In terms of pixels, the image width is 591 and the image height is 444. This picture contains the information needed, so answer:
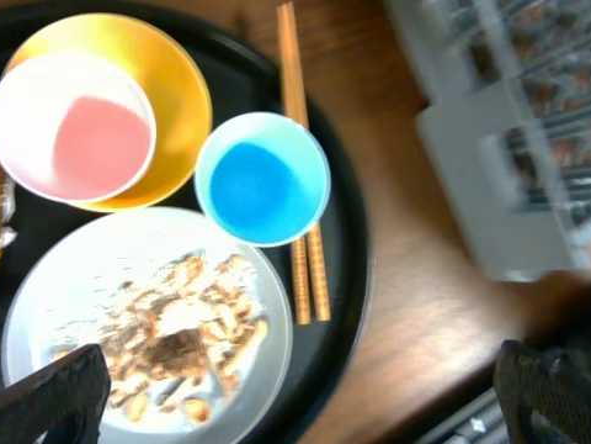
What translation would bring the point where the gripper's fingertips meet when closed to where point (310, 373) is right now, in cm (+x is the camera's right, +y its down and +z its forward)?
(1.1, 8.8, 22.6)

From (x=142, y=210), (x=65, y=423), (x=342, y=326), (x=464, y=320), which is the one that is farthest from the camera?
(x=464, y=320)

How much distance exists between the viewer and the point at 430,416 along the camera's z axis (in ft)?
1.156

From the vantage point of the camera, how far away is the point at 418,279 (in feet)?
1.153

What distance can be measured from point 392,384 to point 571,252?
17.7 centimetres

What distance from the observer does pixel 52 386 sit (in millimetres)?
76

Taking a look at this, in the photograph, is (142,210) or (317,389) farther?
(317,389)

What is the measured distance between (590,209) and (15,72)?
1.532 ft

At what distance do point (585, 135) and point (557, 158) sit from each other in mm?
41

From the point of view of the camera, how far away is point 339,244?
1.079ft

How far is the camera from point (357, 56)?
34.0cm

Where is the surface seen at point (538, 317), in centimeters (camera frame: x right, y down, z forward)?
(23.7, 9.3, 38.2)

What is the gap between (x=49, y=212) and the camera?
0.919 ft

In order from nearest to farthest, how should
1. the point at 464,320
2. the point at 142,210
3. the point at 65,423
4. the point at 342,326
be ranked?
the point at 65,423, the point at 142,210, the point at 342,326, the point at 464,320

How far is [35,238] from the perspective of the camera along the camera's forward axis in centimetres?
27.8

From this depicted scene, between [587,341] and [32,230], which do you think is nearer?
[32,230]

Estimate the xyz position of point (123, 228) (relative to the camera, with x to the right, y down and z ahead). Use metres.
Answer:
(-0.118, 0.005, 0.278)

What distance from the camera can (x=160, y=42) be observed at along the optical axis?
9.98 inches

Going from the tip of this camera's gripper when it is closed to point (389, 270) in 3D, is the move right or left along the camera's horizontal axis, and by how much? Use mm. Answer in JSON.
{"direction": "right", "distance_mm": 80}

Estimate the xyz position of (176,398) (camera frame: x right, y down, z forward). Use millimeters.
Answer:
(-85, 127, 288)

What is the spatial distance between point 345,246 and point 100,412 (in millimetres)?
253

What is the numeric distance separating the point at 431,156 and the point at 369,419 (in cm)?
23.6

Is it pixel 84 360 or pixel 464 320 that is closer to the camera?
pixel 84 360

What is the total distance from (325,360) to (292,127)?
190mm

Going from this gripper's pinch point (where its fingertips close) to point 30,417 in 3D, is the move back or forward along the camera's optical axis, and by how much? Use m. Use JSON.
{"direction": "back", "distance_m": 0.025}

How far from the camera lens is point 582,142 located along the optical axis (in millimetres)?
379

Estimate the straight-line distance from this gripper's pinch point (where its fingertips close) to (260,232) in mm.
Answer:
187
